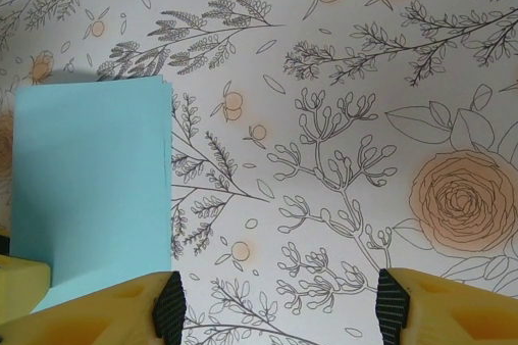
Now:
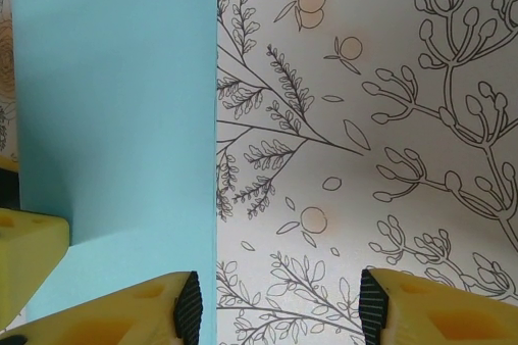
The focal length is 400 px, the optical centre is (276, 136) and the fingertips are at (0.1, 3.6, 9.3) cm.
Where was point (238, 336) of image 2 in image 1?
out of view
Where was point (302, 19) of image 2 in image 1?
[228, 114]
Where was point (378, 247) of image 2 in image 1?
[283, 265]
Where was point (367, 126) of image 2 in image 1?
[271, 182]
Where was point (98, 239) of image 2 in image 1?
[73, 279]
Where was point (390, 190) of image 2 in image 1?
[288, 224]
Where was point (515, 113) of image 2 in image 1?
[356, 169]
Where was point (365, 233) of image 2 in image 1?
[275, 256]
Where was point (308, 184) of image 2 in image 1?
[235, 225]
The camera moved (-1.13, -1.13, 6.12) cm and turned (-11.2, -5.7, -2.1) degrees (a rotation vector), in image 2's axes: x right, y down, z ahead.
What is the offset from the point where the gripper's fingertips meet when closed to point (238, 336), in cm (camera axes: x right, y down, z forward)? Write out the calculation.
In image 1: out of view, so can't triangulate
Depth by eye ≈ 14.6 cm
Right of the camera = (x − centre x) × depth / focal length = (238 − 276) × 14.6 / 400 = -1.4 cm
Down from the camera = (y − centre y) × depth / focal length = (336 − 136) × 14.6 / 400 = 7.3 cm
From the fingertips = (right, down, depth) − fingertips = (-1.4, 7.3, 14.6) − (0.1, 3.6, 9.3) = (-1.5, 3.7, 5.3) cm
Would the fingertips close on that exact spot? no
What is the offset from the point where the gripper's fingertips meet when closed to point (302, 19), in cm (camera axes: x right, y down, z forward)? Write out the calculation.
In image 1: (228, 114)
Lens distortion: small
Without the rotation = (228, 114) rotated by (11.2, 5.7, 2.1) degrees = (270, 33)
Shift in x = 270 − 302 = -32 px
Pixels from centre = 270 − 276 = -6 px
Depth = (focal length × move right − pixels from centre × move ahead) / shift = (400 × (-1.13) − (-6) × 6.12) / (-32) = (-452 − (-36.72)) / (-32) = -415.28 / (-32) = 13.0 cm
Right of the camera = (x − centre x) × depth / focal length = (302 − 276) × 13.0 / 400 = 0.8 cm
Down from the camera = (y − centre y) × depth / focal length = (19 − 136) × 13.0 / 400 = -3.8 cm
From the fingertips = (right, down, depth) − fingertips = (0.8, -3.8, 13.0) − (0.1, 3.6, 9.3) = (0.7, -7.4, 3.7) cm
Would the fingertips close on that exact spot? no
